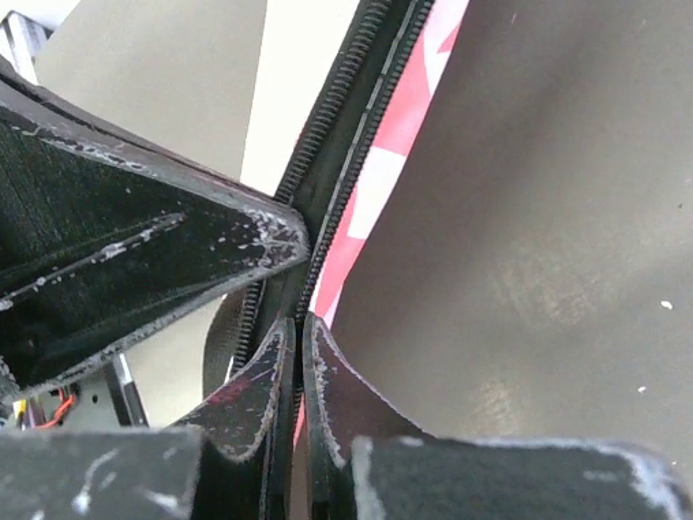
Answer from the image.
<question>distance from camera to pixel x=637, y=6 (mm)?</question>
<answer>228 mm</answer>
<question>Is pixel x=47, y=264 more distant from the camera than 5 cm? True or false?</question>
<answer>True</answer>
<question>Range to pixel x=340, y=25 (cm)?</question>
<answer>29.4 cm</answer>
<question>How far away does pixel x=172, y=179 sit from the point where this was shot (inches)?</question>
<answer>4.8 in</answer>
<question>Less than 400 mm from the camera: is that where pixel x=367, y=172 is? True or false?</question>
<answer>True</answer>
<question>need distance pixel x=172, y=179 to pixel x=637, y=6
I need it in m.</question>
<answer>0.213 m</answer>
